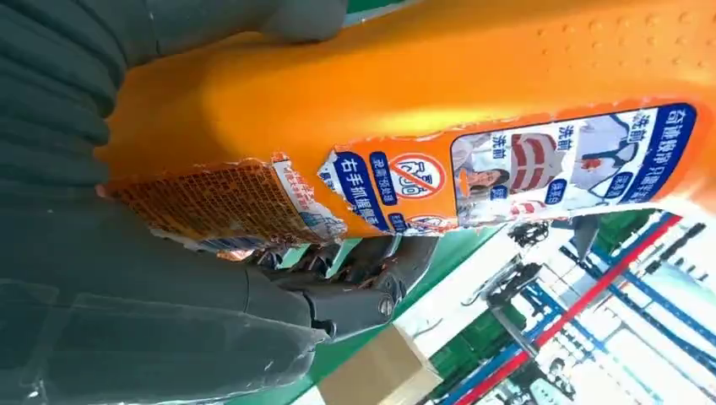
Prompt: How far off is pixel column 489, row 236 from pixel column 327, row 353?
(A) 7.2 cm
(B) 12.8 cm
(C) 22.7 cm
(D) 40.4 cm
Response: D

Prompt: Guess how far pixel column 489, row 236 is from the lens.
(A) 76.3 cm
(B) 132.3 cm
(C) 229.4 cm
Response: A

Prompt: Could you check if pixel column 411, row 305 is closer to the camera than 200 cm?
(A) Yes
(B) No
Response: A

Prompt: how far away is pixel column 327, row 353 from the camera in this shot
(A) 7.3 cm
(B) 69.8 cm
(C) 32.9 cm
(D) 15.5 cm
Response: B

